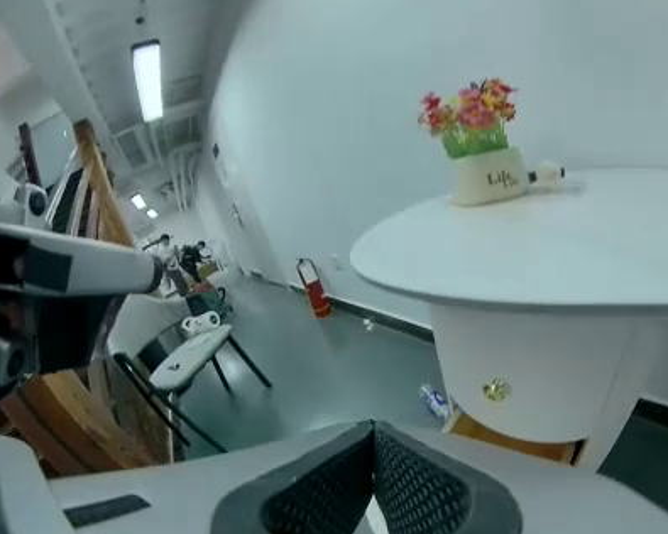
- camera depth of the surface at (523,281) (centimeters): 14.0
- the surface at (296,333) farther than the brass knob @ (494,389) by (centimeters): 157.6
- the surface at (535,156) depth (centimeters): 51.4
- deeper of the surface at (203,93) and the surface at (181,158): surface at (181,158)
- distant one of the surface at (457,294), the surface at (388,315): surface at (388,315)
